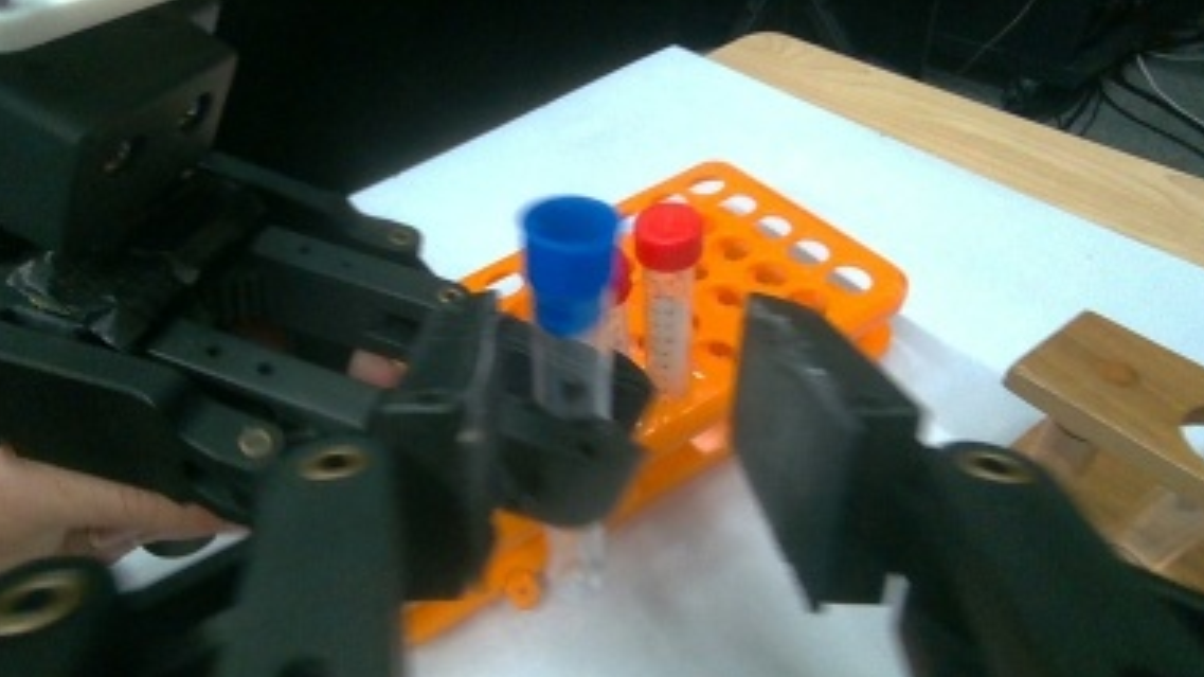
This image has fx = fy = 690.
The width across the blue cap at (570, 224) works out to 13 millimeters.
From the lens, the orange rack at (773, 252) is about 293 millimeters away.
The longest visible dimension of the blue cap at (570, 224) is 22 millimeters.
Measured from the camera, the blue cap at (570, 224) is 110 millimeters away.
